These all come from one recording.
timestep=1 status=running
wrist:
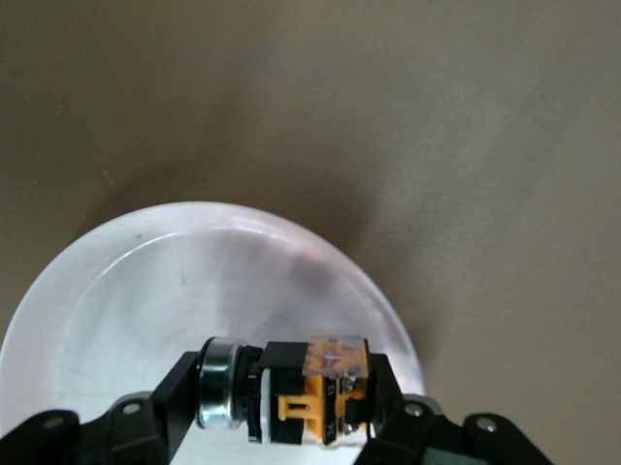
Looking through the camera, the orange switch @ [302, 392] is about 125 mm away.
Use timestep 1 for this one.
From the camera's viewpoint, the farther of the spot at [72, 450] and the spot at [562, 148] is the spot at [562, 148].
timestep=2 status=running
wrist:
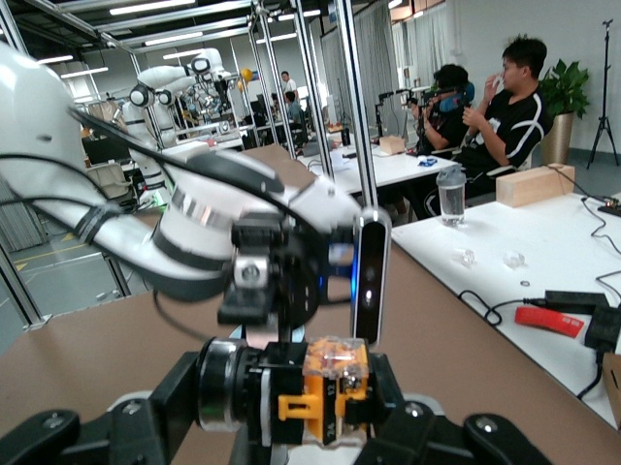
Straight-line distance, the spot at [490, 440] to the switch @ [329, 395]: 51 mm.
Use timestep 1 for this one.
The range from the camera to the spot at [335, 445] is 141 mm.
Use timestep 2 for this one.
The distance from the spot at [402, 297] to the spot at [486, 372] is 302 mm.
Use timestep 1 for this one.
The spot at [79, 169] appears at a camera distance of 173 mm.
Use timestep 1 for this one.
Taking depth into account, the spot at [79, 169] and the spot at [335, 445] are 164 mm apart.
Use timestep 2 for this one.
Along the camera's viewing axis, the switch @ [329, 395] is 127 mm out.
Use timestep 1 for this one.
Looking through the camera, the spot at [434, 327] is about 169 mm away.
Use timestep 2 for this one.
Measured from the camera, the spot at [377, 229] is 316 mm away.
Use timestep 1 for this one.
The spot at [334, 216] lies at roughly 167 mm from the camera.
